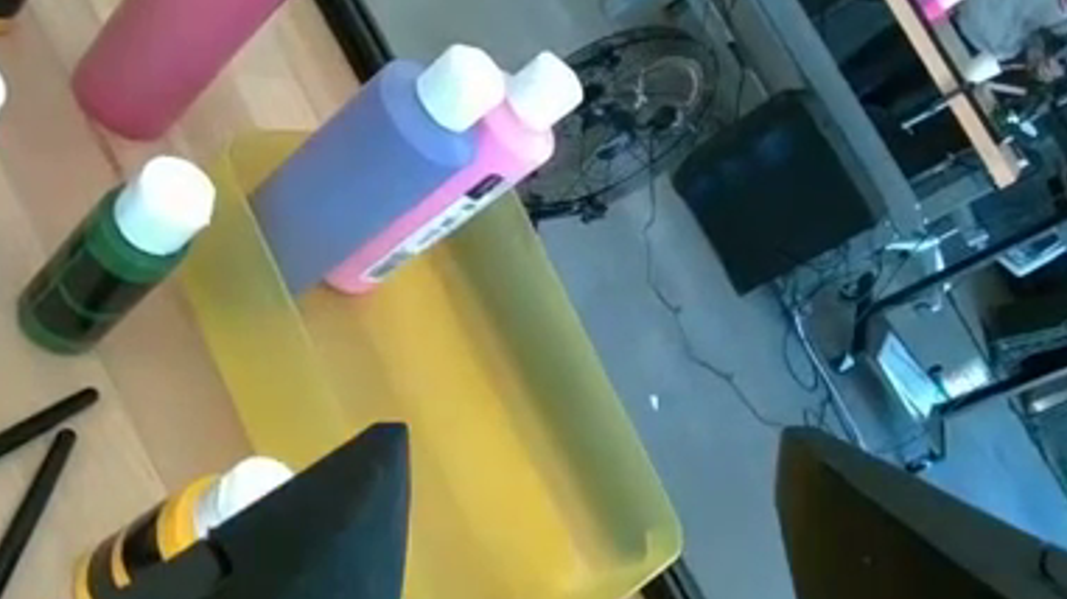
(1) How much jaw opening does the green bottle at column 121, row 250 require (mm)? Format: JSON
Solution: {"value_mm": 31}
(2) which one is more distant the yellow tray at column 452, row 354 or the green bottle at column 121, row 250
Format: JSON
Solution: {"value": "yellow tray"}
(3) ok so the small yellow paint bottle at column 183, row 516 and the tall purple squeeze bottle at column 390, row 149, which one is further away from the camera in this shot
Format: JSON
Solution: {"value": "tall purple squeeze bottle"}
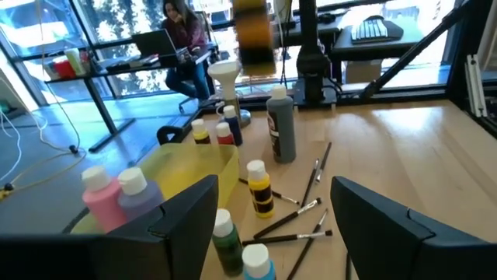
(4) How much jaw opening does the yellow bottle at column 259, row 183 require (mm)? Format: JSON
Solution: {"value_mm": 31}
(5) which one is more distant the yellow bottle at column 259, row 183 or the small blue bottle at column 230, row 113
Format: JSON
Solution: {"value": "small blue bottle"}
